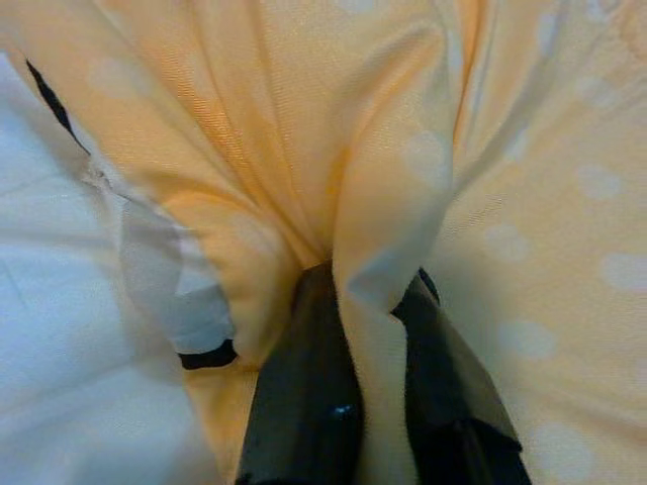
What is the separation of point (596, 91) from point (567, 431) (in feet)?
0.288

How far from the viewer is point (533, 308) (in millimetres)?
93

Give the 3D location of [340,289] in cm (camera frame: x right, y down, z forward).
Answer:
(0.2, 0.7, 6.4)

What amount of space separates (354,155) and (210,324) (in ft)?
0.137

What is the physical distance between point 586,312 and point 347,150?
66mm

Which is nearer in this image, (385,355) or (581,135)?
(385,355)

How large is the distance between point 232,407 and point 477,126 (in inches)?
3.35

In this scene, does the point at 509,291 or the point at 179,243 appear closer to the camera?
the point at 179,243

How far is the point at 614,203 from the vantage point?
0.336 ft

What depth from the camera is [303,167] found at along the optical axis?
3.21 inches

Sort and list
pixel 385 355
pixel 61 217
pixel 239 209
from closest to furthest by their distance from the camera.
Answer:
pixel 385 355
pixel 239 209
pixel 61 217

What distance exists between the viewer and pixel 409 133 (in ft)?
0.236

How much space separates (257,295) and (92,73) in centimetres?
5.2

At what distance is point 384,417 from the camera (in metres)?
0.056

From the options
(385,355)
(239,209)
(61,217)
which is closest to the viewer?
(385,355)

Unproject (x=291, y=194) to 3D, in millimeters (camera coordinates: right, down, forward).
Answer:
(-8, -10, 83)

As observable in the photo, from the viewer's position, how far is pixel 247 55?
0.084 m

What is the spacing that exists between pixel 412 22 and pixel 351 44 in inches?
0.55

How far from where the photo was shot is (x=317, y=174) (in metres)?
0.081

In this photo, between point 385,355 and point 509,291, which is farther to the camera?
point 509,291

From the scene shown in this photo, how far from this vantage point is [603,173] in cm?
10.5

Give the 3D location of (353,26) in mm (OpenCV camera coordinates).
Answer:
(5, -43, 81)

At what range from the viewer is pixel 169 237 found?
73mm
